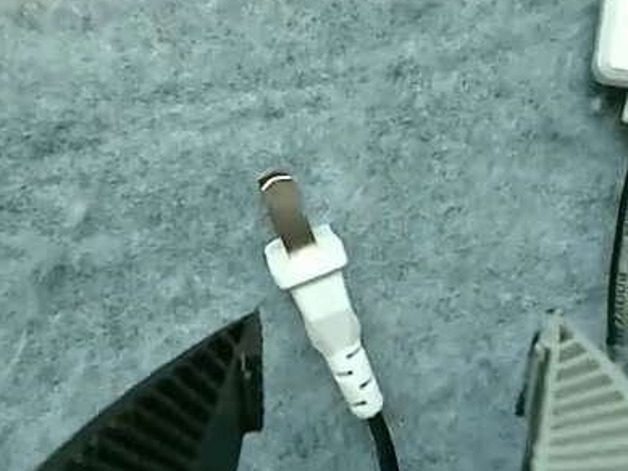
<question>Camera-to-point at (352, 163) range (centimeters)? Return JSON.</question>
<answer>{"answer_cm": 15.6}</answer>
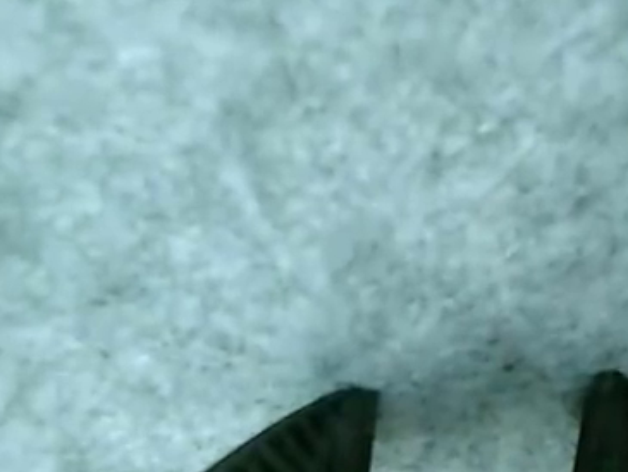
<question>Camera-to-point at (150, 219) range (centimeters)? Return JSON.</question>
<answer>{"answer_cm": 9.1}</answer>
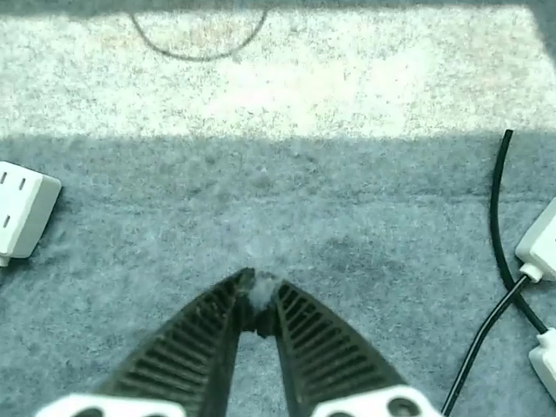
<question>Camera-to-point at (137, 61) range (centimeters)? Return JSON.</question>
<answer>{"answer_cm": 25.2}</answer>
